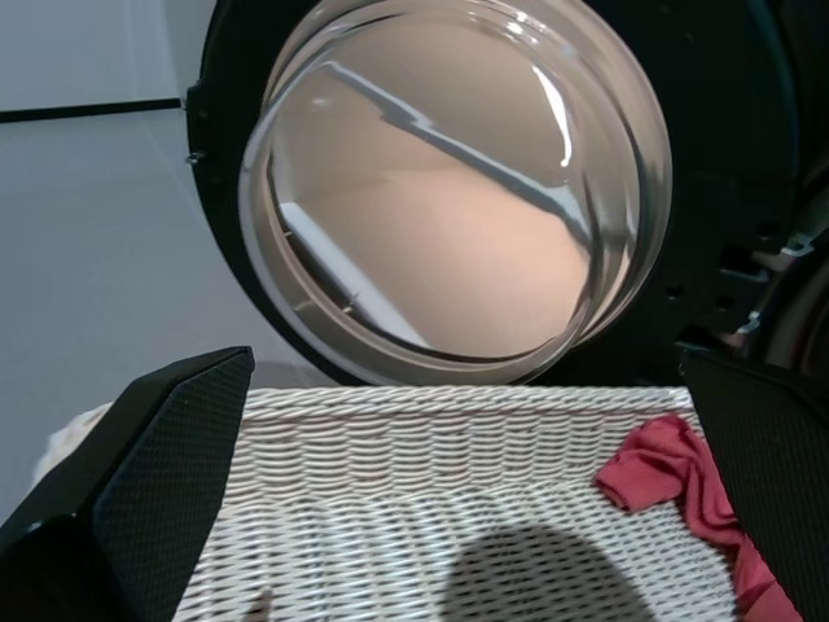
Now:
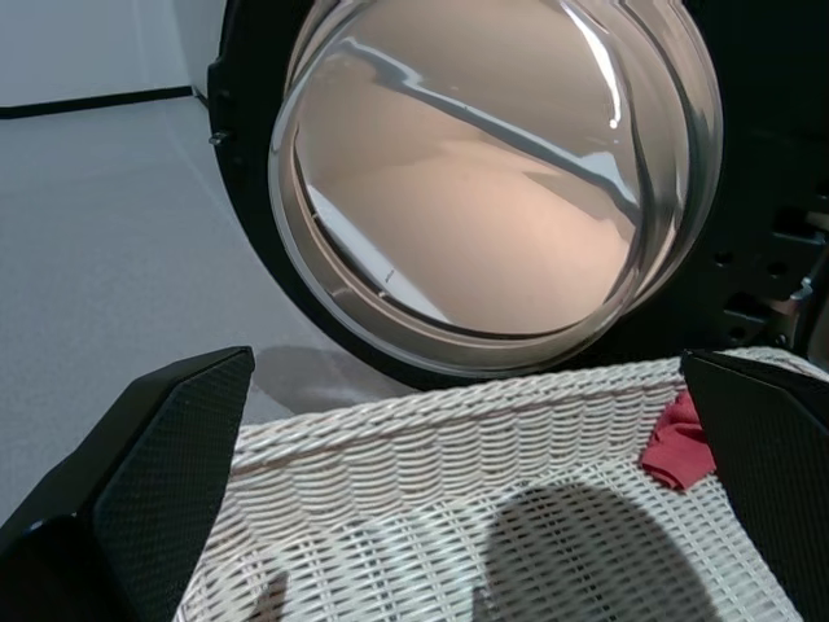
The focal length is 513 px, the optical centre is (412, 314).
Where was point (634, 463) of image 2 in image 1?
[589, 487]
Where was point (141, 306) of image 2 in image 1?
[113, 313]
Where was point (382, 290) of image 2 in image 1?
[348, 306]
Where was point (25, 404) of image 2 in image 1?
out of view
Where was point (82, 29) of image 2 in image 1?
[66, 33]
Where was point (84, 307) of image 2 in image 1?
[54, 313]
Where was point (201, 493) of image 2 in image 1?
on the gripper
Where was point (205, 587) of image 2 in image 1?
hidden
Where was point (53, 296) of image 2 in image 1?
[22, 300]
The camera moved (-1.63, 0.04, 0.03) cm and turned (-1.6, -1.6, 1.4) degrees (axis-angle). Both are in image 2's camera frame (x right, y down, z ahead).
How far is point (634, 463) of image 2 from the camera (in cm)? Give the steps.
Match in image 1: (589, 487)
Lens distortion: small
With the camera's turn undone = (589, 487) rotated by (1.6, 1.6, -1.4) degrees = (608, 468)
Disparity in x = 608 - 634 = -26 px
Pixels from centre = 608 - 412 = 196 px
Depth = (focal length * move right - pixels from centre * move ahead) / disparity = (513 * (-1.63) - 196 * 0.03) / (-26) = (-836.19 - 5.88) / (-26) = -842.07 / (-26) = 32.4 cm
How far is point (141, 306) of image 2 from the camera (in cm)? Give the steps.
Match in image 1: (113, 313)
Lens distortion: small
With the camera's turn undone = (113, 313) rotated by (1.6, 1.6, -1.4) degrees = (132, 306)
Disparity in x = 132 - 141 = -9 px, too small to triangulate
Depth ≈ 83.1 cm
